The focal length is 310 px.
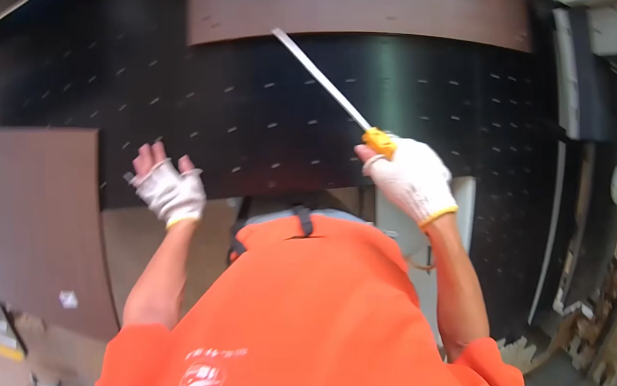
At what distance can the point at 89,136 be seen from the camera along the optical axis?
0.54 meters

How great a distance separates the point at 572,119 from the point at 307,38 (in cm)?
57.0

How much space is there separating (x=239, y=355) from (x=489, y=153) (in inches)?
26.93

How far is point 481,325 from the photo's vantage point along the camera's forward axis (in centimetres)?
36.6

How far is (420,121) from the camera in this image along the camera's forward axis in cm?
61.8

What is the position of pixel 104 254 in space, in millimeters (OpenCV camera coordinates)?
(-479, 143, 599)

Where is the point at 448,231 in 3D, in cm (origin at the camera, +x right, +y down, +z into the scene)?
(17.7, 4.9, 36.2)

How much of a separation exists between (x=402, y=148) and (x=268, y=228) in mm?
286

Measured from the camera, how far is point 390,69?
1.914ft

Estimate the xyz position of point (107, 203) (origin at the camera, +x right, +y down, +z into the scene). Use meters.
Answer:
(-0.466, 0.025, 0.603)

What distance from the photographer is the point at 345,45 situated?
0.57 metres

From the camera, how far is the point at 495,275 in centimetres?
72.7

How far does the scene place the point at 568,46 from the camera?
408 millimetres

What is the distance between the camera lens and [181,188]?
0.57 metres

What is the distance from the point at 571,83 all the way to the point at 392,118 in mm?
409

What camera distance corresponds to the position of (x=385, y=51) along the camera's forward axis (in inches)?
22.54
